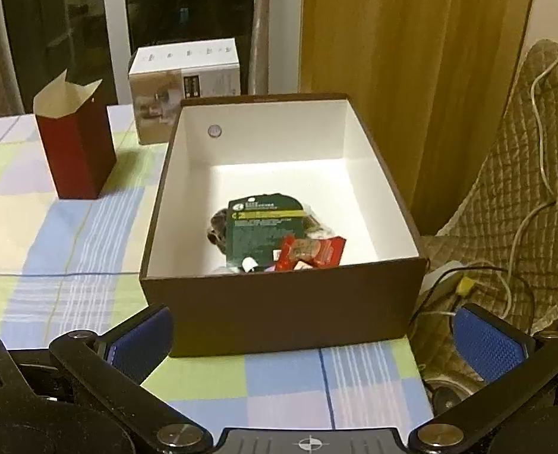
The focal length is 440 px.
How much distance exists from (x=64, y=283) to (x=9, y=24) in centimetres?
177.0

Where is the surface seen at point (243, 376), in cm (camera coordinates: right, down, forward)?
(-3.6, 14.4, 41.2)

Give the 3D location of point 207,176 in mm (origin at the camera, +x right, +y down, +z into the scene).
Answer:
(-108, -75, 659)

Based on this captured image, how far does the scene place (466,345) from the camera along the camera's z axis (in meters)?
0.116

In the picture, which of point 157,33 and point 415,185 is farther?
point 157,33

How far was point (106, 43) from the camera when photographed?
1815mm

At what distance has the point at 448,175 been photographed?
1.061 m

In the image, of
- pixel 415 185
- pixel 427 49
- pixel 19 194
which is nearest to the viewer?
pixel 19 194

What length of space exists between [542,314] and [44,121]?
2.867 feet

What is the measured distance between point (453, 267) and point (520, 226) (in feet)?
0.525

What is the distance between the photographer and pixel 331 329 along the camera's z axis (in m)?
0.414

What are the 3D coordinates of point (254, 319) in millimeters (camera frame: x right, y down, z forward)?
(-22, 83, 392)

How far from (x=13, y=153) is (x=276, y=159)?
1.635 feet

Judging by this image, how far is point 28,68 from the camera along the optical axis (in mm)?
1813

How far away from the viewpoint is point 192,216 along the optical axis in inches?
23.12

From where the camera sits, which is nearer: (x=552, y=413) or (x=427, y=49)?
(x=552, y=413)

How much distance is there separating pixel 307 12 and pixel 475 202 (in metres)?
0.564

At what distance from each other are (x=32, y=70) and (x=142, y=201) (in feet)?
5.687

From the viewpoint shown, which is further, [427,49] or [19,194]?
[427,49]

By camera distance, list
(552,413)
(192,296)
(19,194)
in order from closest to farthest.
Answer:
(552,413), (192,296), (19,194)

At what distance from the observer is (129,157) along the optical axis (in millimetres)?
703

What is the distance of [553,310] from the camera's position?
0.674 metres

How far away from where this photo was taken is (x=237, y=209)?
536 millimetres
